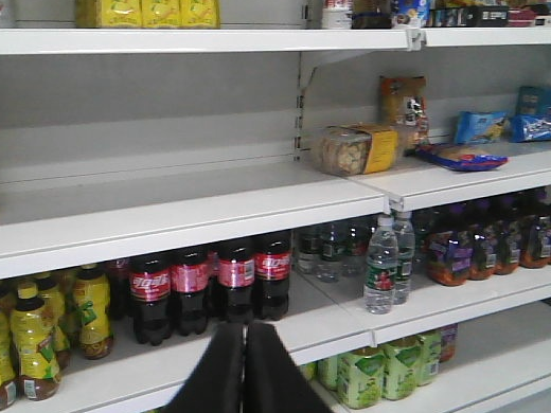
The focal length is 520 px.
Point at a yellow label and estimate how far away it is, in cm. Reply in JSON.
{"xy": [162, 19], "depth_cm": 80.9}
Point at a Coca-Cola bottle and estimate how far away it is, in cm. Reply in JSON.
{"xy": [272, 247], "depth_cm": 107.5}
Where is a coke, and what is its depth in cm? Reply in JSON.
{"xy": [190, 269], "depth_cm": 102.6}
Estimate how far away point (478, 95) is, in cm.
146.1
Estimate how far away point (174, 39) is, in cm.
72.5
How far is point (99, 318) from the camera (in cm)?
98.3
